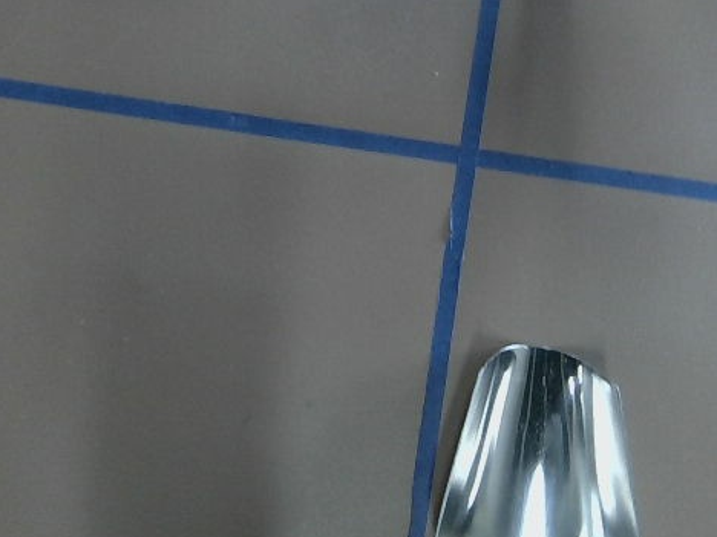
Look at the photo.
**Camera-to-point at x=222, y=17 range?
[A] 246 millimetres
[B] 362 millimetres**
B

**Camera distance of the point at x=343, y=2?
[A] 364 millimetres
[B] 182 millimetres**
A

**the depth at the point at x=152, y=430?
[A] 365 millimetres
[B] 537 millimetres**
A

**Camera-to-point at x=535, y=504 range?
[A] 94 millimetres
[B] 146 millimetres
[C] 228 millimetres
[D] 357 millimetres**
D

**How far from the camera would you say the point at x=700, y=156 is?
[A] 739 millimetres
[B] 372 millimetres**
B

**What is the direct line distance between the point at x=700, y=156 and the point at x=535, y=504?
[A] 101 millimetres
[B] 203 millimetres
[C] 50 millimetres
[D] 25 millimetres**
B

